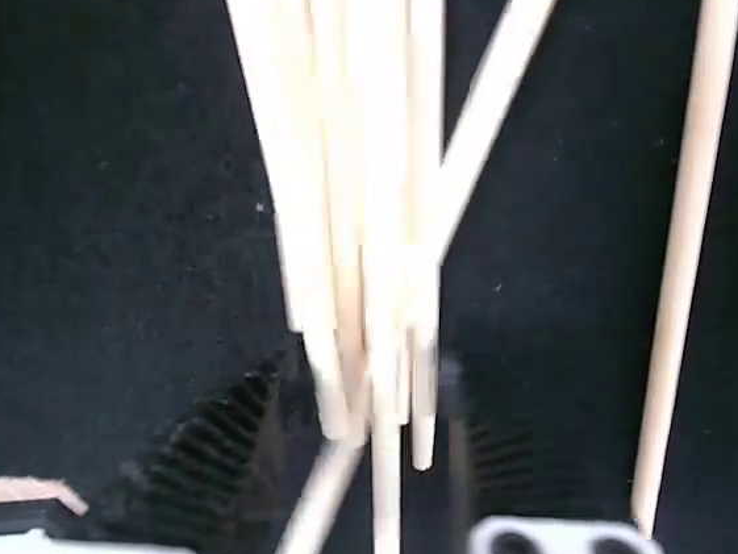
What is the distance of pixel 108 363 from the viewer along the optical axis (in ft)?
0.43

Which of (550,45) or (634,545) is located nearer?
(634,545)

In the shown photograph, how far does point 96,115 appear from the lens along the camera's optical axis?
11.0cm

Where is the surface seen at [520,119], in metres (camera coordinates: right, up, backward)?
(0.028, 0.030, -0.113)

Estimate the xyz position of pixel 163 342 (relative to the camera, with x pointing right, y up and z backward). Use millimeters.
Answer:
(-45, -14, -130)

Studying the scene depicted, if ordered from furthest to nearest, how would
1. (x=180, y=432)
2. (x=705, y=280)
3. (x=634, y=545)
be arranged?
1. (x=705, y=280)
2. (x=180, y=432)
3. (x=634, y=545)

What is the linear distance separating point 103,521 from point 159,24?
8.1 cm

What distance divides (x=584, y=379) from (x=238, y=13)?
105 millimetres

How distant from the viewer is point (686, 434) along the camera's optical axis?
145 millimetres

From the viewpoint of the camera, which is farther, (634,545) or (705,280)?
(705,280)

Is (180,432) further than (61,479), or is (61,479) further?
(61,479)

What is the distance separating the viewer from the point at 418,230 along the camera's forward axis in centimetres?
11.7

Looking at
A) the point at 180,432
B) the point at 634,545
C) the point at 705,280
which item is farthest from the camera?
the point at 705,280

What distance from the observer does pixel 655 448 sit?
14.3cm

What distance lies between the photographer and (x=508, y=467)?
9.3 cm

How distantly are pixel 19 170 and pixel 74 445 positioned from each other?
6.6 cm

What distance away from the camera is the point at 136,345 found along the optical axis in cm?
13.0

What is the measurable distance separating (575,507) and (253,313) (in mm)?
73

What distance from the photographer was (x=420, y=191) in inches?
4.50

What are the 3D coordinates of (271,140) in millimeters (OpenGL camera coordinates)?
(-18, 25, -110)

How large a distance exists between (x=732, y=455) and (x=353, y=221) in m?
0.11

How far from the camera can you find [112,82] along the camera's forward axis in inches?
4.24

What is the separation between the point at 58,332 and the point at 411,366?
0.08m
